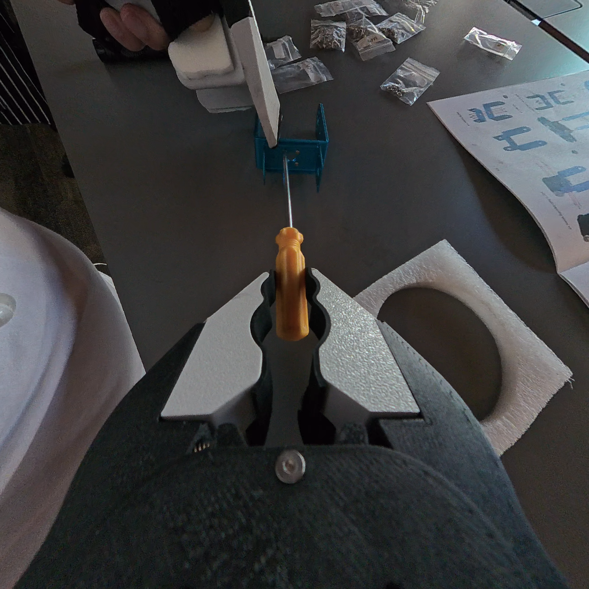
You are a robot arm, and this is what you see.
Between the printed instruction sheet at (525, 153) and the bracket at (291, 155), the distance is 0.228 meters.
From the camera, pixel (310, 25) is more distant than the screwdriver at (290, 287) by 0.155 meters.
Between pixel (266, 224) and the screwdriver at (290, 287), the distance is 0.082 meters.
Taking pixel (482, 289) as the reference, the printed instruction sheet at (525, 153) is farther away by 0.062 meters.
Comparing how far pixel (267, 9) and the bracket at (291, 155) are from the camera, the nearer is the bracket at (291, 155).
As the crow flies, the round cut-out at (452, 344) to pixel (267, 9) is 0.417 meters.
